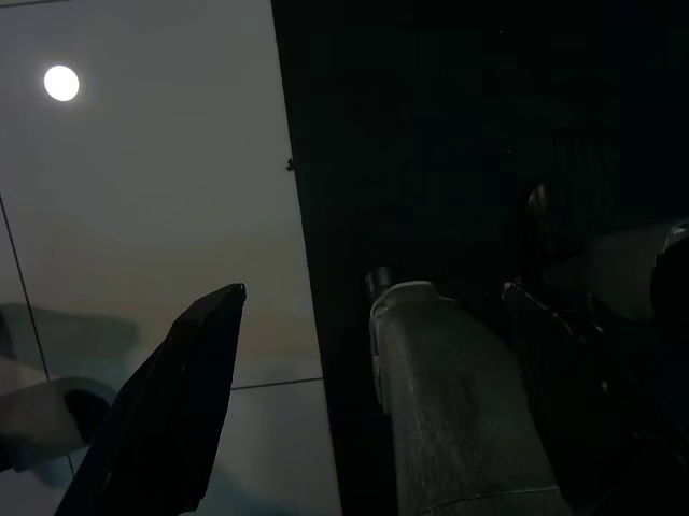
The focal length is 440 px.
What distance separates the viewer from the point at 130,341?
0.65m

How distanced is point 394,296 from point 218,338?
355 mm

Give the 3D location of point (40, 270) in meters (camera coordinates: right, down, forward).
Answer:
(-0.447, 0.020, 0.633)

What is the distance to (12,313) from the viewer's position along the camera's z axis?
636mm

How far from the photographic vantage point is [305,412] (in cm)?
68.6

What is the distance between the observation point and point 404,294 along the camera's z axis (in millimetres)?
431

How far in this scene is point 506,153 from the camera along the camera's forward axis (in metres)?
0.64

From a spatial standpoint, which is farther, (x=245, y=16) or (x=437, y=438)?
(x=245, y=16)

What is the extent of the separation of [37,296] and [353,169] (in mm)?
497

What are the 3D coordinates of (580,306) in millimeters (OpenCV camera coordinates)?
(44, 9, 83)

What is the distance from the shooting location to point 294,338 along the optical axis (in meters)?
0.66

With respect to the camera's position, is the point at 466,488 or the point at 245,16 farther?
the point at 245,16

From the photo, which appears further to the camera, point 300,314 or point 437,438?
point 300,314

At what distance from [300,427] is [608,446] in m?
0.68

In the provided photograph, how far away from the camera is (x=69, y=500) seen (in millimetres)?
60

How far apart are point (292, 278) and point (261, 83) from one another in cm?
28.2

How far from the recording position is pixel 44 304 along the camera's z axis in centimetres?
63.9

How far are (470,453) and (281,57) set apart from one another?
61.3 cm

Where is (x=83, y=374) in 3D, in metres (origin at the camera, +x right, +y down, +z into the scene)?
(-0.397, 0.177, 0.653)

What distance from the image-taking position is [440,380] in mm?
170

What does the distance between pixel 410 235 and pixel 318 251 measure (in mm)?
140
